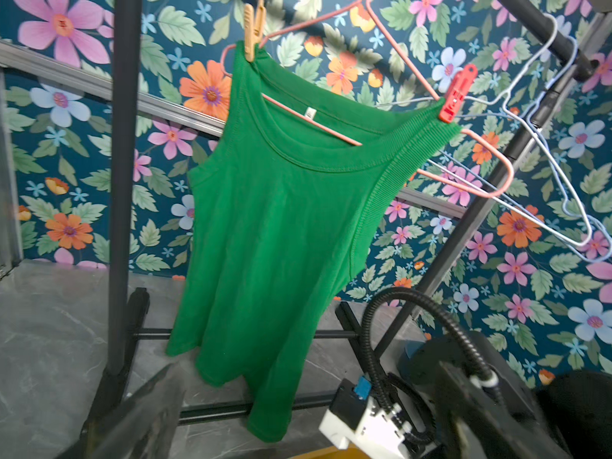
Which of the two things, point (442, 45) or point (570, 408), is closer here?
point (570, 408)

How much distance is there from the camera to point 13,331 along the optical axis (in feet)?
1.50

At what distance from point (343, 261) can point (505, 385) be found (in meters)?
0.18

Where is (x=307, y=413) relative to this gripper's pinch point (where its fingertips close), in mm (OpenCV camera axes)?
(1, 298, 421)

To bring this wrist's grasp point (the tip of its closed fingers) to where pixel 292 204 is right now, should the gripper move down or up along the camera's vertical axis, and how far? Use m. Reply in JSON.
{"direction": "up", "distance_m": 0.082}

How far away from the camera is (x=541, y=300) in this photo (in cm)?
65.0

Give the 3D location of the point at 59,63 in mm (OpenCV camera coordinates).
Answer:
(-420, -266, 450)

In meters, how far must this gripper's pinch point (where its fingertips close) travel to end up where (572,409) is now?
0.21

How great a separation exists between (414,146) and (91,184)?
0.64m

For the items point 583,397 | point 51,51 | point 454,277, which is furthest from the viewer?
point 454,277

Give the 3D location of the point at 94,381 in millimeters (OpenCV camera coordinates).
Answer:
(-353, 238, 436)

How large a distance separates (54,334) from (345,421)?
548mm

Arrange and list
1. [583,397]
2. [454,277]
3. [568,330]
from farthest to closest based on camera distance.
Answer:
[454,277] > [568,330] > [583,397]

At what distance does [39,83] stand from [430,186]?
899 mm

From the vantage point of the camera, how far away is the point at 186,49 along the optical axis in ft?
1.61

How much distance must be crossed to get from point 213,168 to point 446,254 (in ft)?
1.52

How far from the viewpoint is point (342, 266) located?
1.040 feet

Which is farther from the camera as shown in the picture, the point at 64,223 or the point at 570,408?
the point at 64,223

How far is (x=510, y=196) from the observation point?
764mm

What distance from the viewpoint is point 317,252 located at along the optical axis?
0.33 metres

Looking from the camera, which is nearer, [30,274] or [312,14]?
[312,14]

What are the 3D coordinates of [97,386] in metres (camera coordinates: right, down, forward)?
(-0.344, 0.244, 0.430)

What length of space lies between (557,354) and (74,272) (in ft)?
3.82

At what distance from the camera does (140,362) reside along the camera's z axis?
484 millimetres

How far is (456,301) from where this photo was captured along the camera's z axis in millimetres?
874

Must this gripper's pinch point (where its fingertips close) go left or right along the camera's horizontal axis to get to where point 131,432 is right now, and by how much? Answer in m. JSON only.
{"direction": "left", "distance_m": 0.048}

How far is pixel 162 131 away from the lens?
1.798ft
